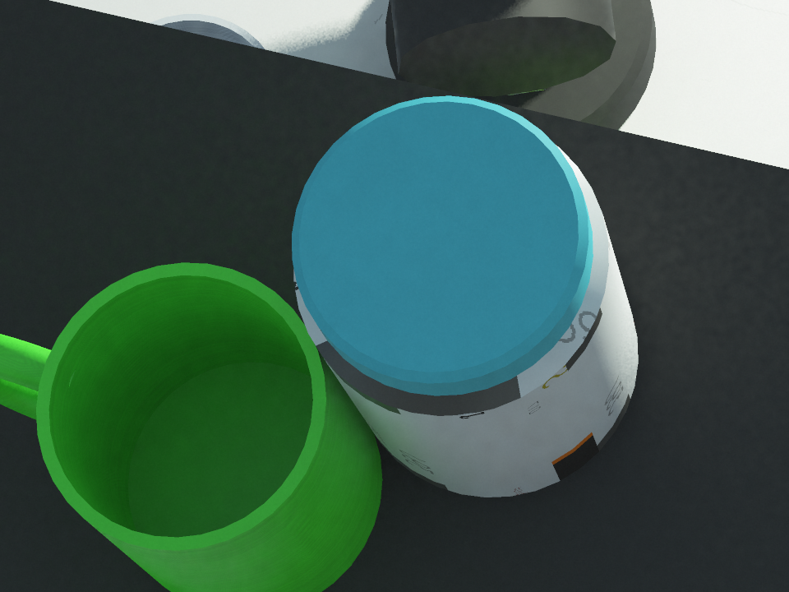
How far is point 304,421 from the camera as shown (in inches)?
31.75

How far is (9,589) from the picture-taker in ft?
2.658

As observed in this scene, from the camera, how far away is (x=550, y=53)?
1.351 m

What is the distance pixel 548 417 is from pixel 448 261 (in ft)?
0.182

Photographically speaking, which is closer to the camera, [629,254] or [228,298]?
[228,298]

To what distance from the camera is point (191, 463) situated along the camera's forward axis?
2.650ft

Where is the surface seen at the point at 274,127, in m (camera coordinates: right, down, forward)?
(-0.031, -0.043, 0.833)

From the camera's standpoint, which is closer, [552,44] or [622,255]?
[622,255]

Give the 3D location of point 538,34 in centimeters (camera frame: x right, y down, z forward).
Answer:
(5.9, -10.7, 132.8)

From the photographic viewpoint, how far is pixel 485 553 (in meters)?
0.795

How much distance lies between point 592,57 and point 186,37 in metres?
0.535

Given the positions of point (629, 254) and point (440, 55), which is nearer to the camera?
point (629, 254)

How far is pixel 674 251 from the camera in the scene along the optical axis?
80.8 centimetres

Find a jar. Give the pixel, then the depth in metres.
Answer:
(466,295), 0.697 metres

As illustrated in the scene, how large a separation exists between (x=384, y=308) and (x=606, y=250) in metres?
0.053

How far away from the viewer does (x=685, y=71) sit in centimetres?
146.6

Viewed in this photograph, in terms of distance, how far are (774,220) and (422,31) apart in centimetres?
53.0

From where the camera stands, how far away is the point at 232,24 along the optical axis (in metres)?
1.394
